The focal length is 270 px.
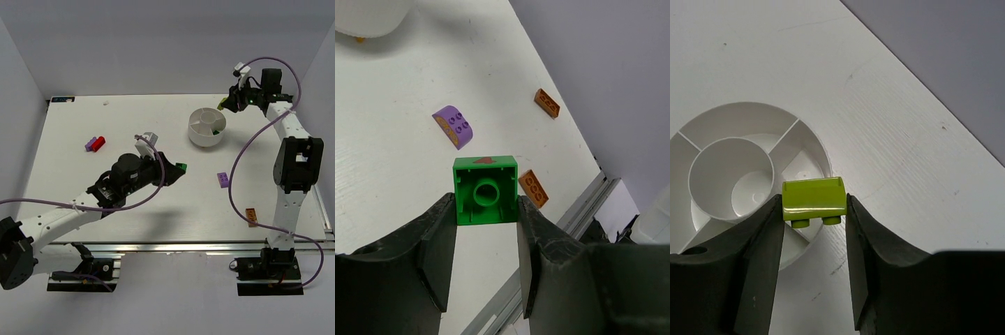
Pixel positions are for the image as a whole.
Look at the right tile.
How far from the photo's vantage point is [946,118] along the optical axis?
0.34 metres

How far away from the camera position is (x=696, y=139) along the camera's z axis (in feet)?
0.78

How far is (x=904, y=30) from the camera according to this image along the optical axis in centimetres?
32.3

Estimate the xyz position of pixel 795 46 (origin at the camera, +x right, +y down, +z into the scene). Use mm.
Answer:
(-57, -162, 364)

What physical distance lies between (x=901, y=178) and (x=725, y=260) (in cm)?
27.9

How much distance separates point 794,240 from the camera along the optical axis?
275mm

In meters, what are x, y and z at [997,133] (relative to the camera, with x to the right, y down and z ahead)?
(0.177, -0.037, 0.306)

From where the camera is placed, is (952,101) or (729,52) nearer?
(952,101)

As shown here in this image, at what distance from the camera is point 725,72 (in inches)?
13.76

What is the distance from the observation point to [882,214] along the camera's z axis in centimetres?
31.1

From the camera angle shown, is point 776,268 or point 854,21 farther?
point 854,21

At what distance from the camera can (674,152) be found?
232 mm

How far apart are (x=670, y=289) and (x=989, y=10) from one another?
0.943 feet

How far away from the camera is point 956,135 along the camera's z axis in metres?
0.34

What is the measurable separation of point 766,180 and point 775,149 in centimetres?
6.6

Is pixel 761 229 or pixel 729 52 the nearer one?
pixel 761 229

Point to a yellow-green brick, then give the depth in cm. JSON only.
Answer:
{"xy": [812, 197], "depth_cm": 14.1}
